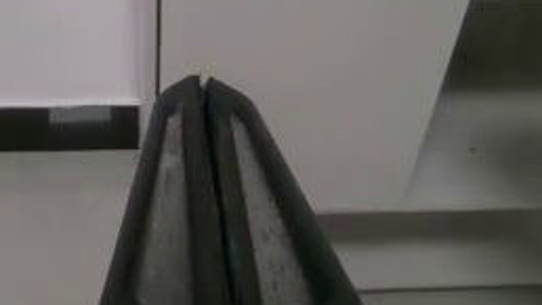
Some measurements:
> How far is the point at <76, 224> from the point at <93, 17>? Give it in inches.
10.2 inches
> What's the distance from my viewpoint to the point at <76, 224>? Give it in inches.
33.1 inches
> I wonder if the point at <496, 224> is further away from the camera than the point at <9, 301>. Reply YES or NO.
YES
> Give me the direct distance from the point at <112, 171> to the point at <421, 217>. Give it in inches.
16.0 inches
